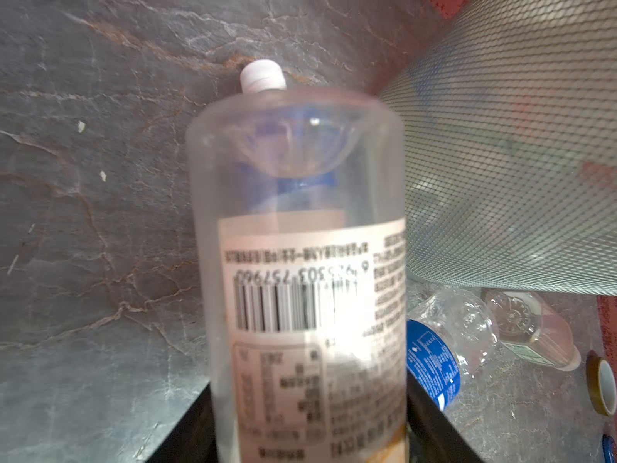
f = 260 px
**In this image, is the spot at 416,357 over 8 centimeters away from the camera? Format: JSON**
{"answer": true}

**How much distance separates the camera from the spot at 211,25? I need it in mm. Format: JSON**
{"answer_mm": 206}

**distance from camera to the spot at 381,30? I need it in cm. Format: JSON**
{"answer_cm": 31.7}

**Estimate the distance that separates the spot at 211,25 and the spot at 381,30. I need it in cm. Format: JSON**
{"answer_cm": 21.4}

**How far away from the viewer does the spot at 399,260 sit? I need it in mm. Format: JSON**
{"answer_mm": 61}

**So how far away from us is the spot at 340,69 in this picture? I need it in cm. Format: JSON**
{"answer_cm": 27.0}

